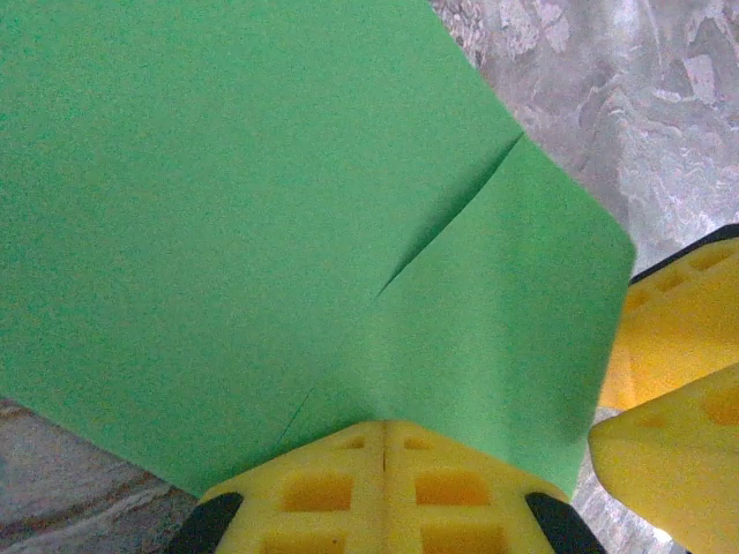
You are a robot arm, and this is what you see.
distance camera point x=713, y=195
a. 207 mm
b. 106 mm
a
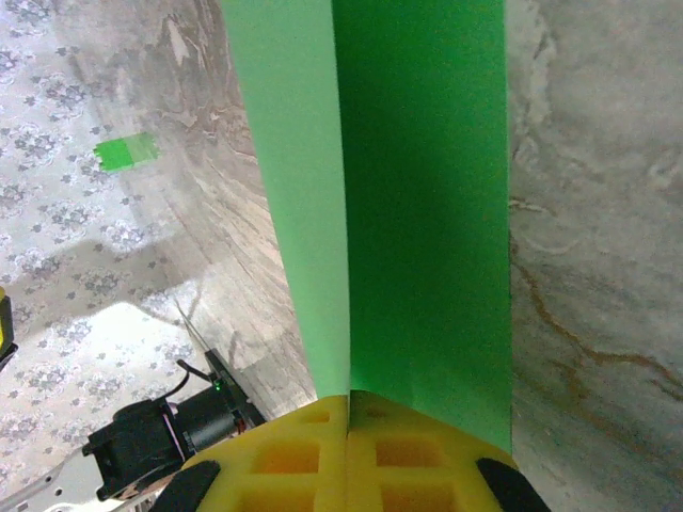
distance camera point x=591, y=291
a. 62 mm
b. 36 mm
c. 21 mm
a
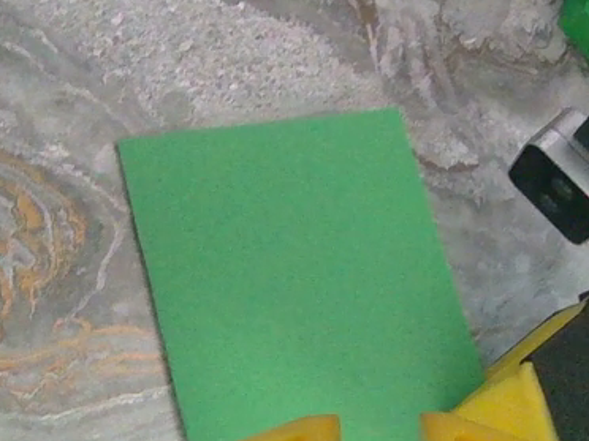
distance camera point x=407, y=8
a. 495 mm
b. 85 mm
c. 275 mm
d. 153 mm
c
